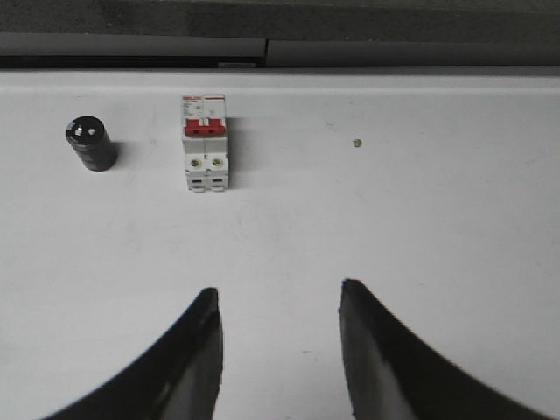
Say the depth of the red switch. (Unit: centimeters) -> That's 34.5 cm.
Let me know the length of the red switch. (Unit: centimeters) -> I make the red switch about 8.4 cm.
Does the red switch surpass 2 cm in width? Return a boolean. -> true
